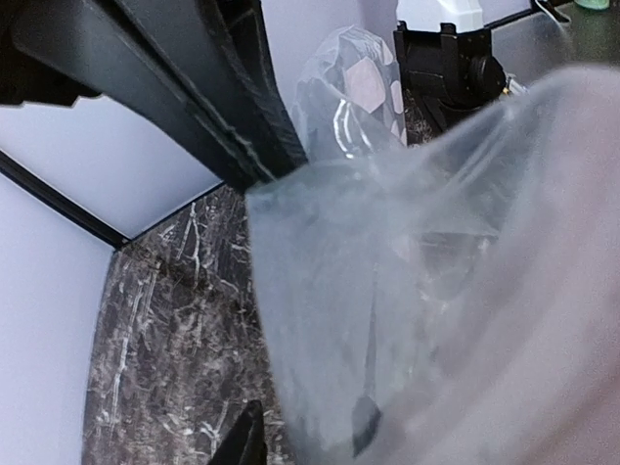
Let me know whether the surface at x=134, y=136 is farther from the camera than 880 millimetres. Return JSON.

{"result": false}

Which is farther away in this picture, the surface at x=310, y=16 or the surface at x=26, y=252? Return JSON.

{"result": "surface at x=26, y=252"}

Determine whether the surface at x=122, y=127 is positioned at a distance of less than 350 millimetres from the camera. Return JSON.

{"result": false}

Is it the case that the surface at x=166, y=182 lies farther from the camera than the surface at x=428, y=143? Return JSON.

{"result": true}

